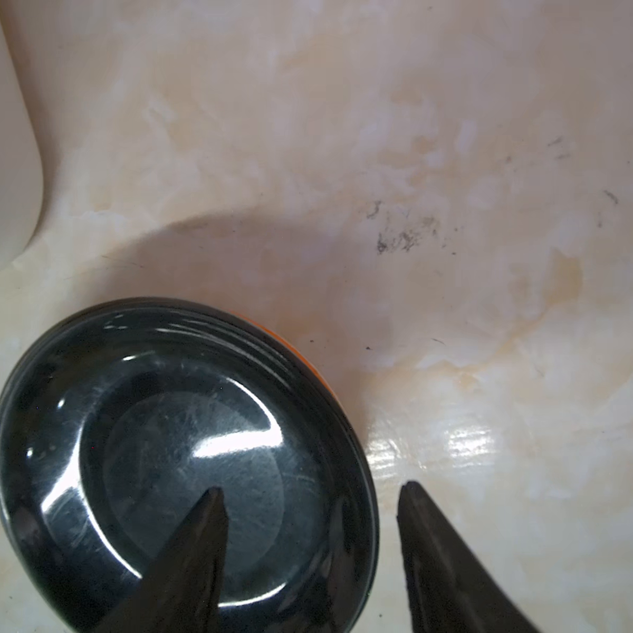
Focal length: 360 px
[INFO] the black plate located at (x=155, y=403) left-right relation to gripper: Left.
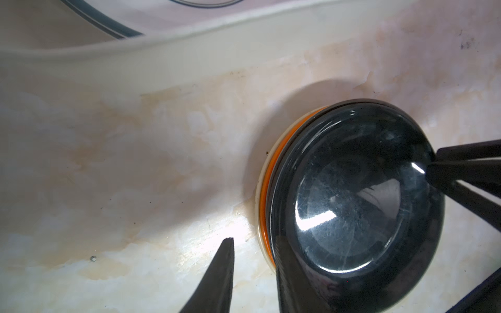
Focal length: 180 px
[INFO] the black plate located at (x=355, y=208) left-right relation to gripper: Right.
